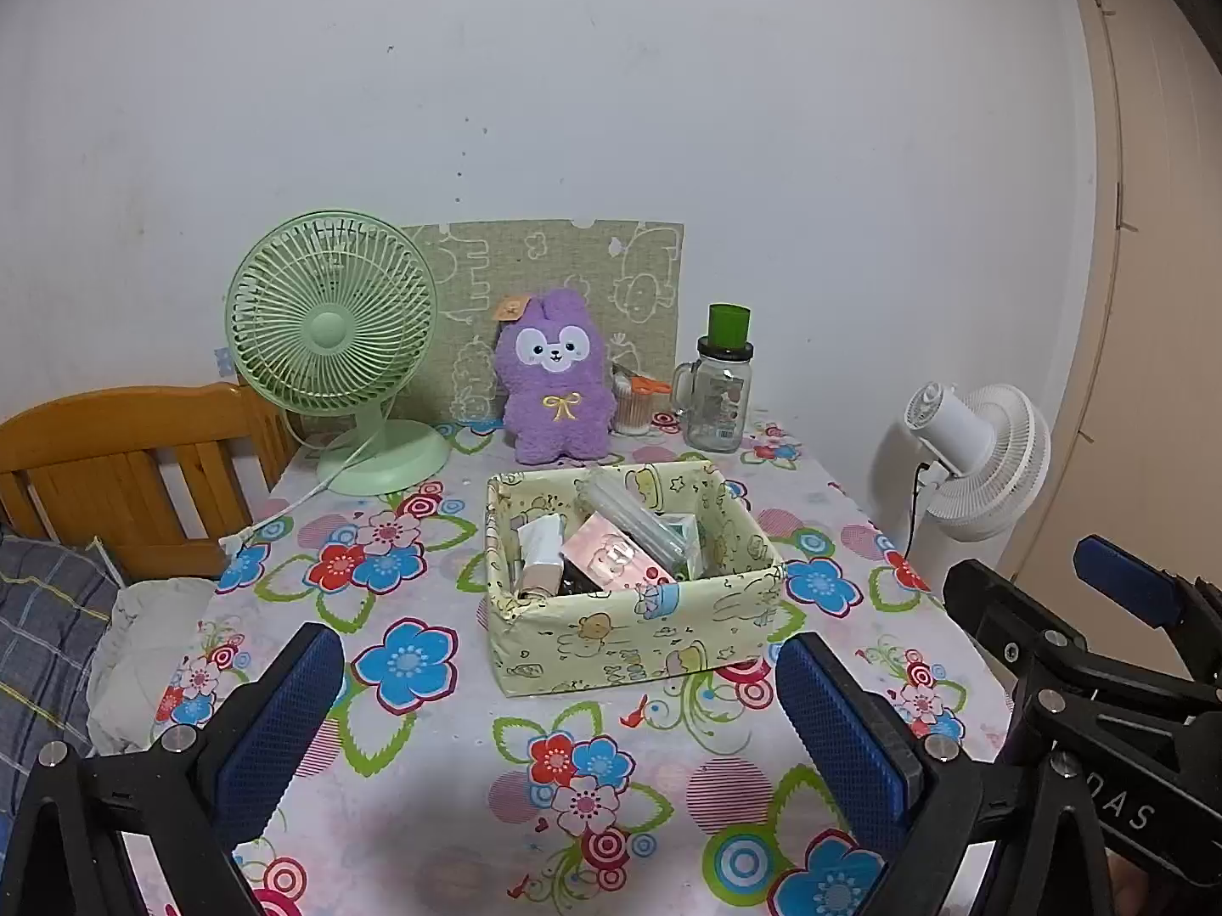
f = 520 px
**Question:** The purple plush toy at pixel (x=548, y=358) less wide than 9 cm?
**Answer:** No.

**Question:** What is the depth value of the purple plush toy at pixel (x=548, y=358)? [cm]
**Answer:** About 61.6 cm.

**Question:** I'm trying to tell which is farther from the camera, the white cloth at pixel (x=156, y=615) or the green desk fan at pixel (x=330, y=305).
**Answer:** That's the white cloth.

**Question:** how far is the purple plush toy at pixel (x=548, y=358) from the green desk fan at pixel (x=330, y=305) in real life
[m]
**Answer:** The distance is about 0.273 m.

